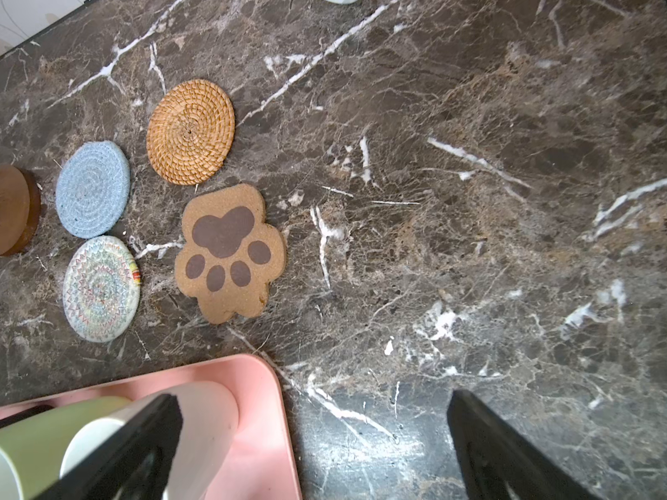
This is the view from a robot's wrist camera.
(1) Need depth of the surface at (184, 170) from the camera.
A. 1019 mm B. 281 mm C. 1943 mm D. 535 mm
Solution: B.
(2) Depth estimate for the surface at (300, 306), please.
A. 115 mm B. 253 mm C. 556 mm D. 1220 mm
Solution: B.
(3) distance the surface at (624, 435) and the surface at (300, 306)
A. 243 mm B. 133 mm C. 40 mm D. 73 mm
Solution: A.
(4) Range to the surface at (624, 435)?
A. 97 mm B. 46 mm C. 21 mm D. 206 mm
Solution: D.
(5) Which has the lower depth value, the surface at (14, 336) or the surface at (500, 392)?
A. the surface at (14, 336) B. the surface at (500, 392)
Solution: B.
